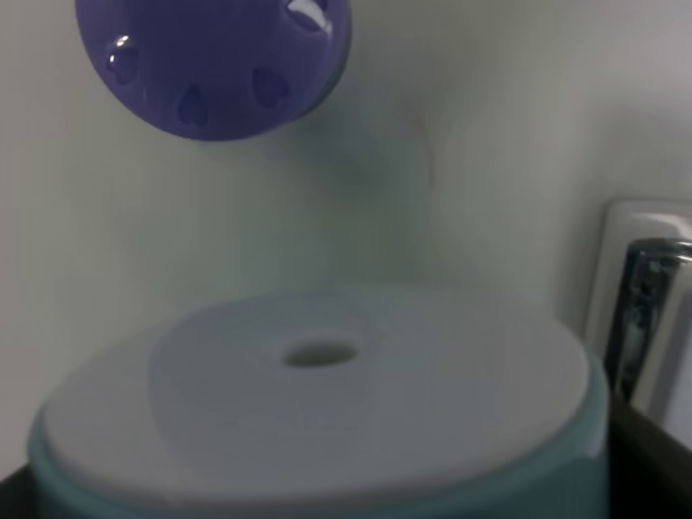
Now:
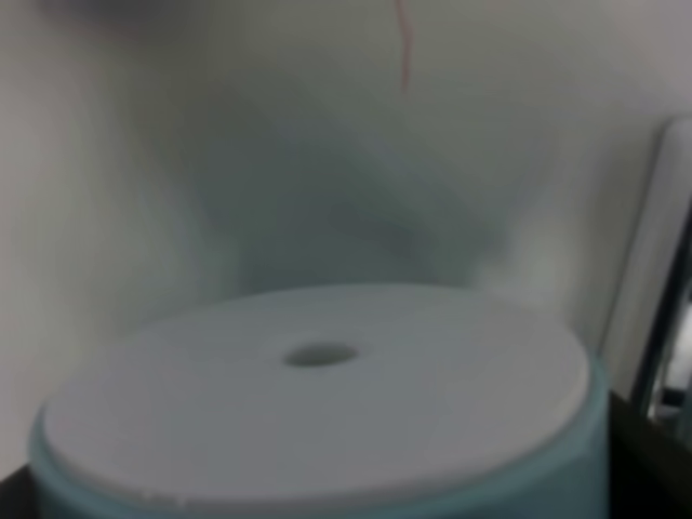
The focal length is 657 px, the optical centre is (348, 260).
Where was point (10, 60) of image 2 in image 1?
[184, 187]
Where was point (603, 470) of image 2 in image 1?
on the gripper
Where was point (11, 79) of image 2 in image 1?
[184, 198]
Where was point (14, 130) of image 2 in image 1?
[185, 229]
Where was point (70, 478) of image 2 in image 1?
on the gripper
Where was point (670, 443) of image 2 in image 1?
on the gripper
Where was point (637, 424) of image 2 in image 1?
on the gripper
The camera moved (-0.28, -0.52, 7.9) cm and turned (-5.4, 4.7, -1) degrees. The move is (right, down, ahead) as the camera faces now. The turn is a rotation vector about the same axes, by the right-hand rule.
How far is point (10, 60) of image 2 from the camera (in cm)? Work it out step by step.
Match in image 1: (184, 187)
Lens distortion: small
Corrected for the turn = (184, 187) rotated by (5.4, -4.7, 1) degrees = (124, 117)
Disparity in x = 124 − 10 = 114 px
Pixels from centre = 124 − 348 = -224 px
Depth = (focal length × move right − pixels from centre × move ahead) ÷ disparity = (657 × (-0.28) − (-224) × 7.9) ÷ 114 = (-183.96 − (-1769.6)) ÷ 114 = 1585.64 ÷ 114 = 13.9 cm
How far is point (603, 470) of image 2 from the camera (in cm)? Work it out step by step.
Match in image 1: it moves with the camera, so can't triangulate
Depth ≈ 9.9 cm
